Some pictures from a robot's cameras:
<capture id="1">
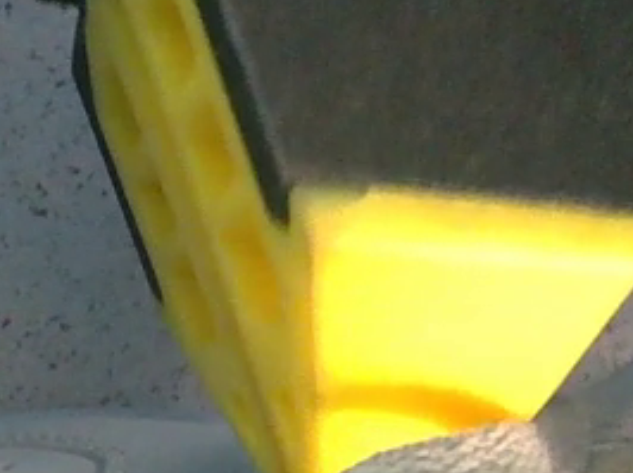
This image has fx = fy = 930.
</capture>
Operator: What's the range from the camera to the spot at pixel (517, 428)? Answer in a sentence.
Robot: The camera is separated from the spot at pixel (517, 428) by 8.9 centimetres.
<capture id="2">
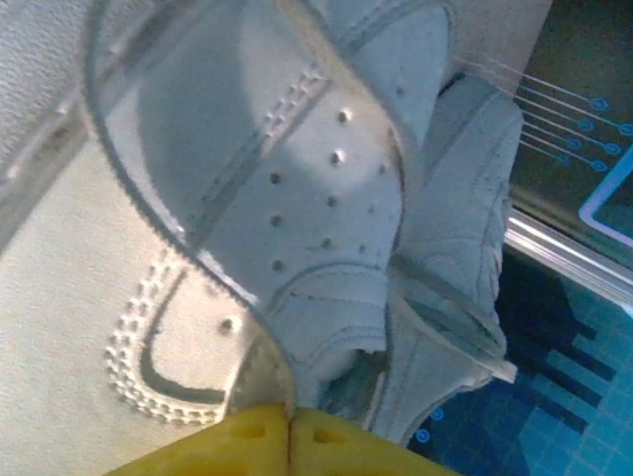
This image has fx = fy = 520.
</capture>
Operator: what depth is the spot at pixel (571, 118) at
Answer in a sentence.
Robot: The range from the camera to the spot at pixel (571, 118) is 62.0 centimetres.
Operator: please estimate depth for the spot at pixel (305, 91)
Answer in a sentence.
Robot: In this image, the depth of the spot at pixel (305, 91) is roughly 8.2 centimetres.
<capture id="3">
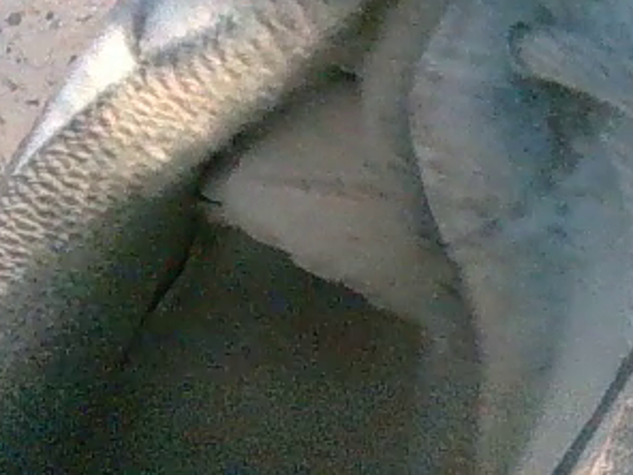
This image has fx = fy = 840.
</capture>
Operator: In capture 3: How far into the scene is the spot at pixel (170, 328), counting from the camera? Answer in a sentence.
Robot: The estimated depth of the spot at pixel (170, 328) from the camera is 10.9 centimetres.
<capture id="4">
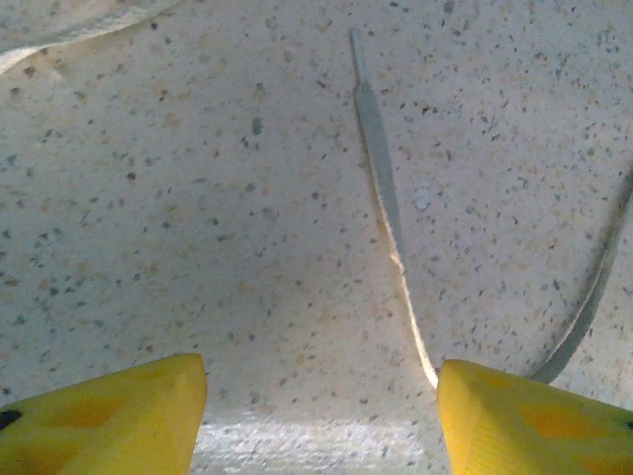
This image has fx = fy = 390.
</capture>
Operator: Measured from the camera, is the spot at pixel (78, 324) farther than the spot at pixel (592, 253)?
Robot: No.
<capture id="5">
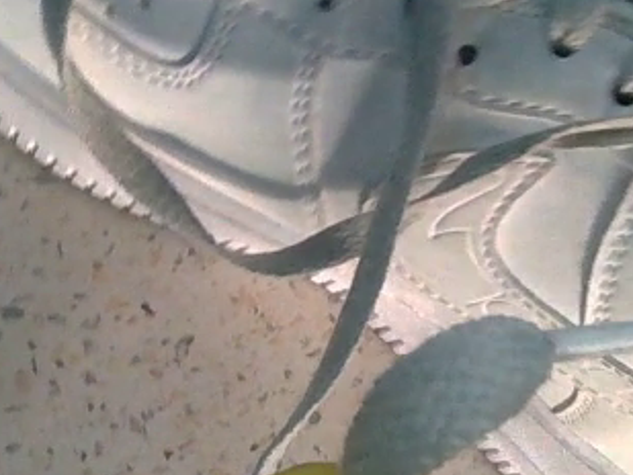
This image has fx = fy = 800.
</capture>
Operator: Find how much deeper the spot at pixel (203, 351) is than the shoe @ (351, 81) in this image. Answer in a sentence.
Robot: From the camera, the spot at pixel (203, 351) is more distant than the shoe @ (351, 81) by 5.1 centimetres.
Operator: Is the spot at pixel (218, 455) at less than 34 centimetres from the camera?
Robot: Yes.
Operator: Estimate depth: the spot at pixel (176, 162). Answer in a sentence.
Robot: The distance from the camera to the spot at pixel (176, 162) is 15.4 centimetres.
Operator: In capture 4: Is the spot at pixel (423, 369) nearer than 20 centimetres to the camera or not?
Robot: Yes.
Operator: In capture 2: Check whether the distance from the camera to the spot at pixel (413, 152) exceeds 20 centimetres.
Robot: No.
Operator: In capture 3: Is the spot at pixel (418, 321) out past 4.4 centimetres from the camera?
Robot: Yes.
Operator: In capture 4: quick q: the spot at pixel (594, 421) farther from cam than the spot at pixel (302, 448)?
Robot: No.
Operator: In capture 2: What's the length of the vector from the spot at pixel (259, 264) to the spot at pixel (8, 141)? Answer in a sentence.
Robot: The vector from the spot at pixel (259, 264) to the spot at pixel (8, 141) has a length of 3.9 centimetres.
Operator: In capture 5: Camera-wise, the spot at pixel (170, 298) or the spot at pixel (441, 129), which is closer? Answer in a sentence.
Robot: Between the spot at pixel (170, 298) and the spot at pixel (441, 129), the one more in the foreground is the spot at pixel (441, 129).
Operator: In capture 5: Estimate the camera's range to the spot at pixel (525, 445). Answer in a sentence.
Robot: The distance between the lens and the spot at pixel (525, 445) is 19.7 centimetres.
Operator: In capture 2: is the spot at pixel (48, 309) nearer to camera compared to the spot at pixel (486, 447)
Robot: Yes.
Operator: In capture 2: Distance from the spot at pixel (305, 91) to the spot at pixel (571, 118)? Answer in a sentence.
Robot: The estimated distance from the spot at pixel (305, 91) to the spot at pixel (571, 118) is 62.5 centimetres.
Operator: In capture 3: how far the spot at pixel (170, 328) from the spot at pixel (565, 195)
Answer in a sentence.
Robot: The estimated distance from the spot at pixel (565, 195) to the spot at pixel (170, 328) is 5.2 centimetres.
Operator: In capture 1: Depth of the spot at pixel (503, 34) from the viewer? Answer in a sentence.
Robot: The distance between the camera and the spot at pixel (503, 34) comes out to 8.0 centimetres.
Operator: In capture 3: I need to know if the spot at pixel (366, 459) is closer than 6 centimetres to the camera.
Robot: No.
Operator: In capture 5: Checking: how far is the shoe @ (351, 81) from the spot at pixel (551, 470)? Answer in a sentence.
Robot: Taking depth into account, the shoe @ (351, 81) and the spot at pixel (551, 470) are 11.6 centimetres apart.
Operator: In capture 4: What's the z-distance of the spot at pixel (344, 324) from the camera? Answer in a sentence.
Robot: The distance from the camera to the spot at pixel (344, 324) is 13.6 centimetres.
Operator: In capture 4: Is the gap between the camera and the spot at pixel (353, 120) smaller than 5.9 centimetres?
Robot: No.
